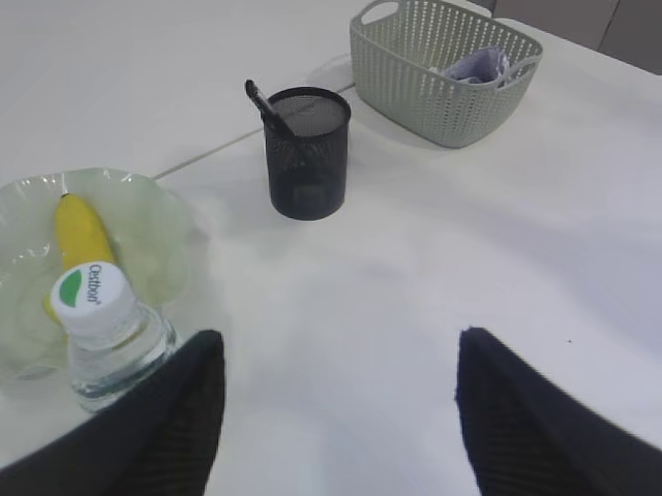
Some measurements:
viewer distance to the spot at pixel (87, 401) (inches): 10.4
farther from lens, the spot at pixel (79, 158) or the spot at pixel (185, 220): spot at pixel (79, 158)
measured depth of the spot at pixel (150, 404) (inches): 3.3
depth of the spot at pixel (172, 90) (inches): 26.9
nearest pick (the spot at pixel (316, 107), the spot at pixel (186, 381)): spot at pixel (186, 381)
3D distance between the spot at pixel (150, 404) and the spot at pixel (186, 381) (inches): 0.4
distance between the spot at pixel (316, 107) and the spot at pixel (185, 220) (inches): 6.8
